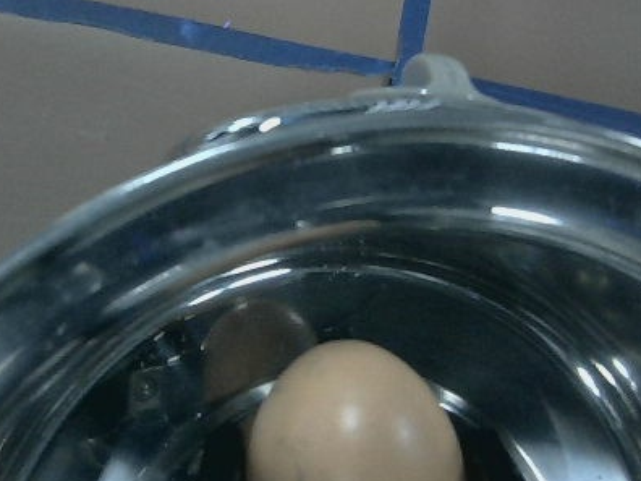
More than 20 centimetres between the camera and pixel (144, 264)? no
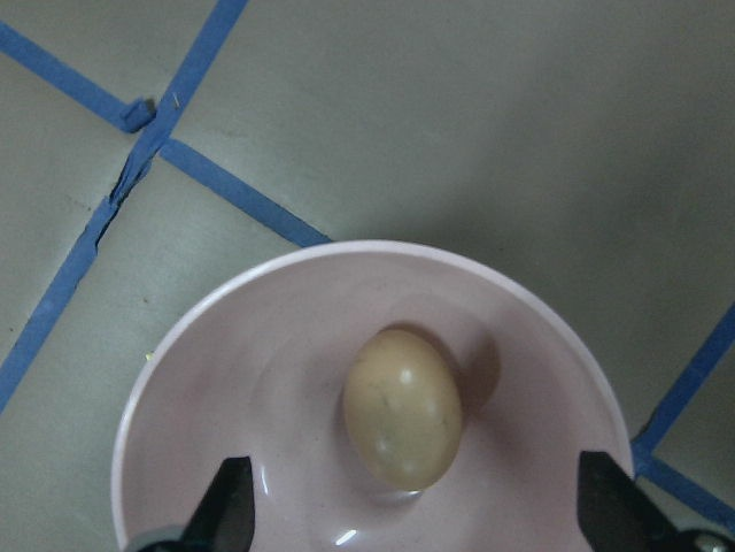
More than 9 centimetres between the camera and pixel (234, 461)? yes
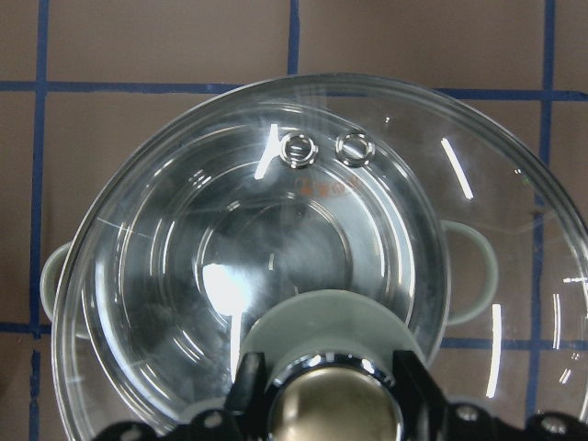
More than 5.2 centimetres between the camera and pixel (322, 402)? yes
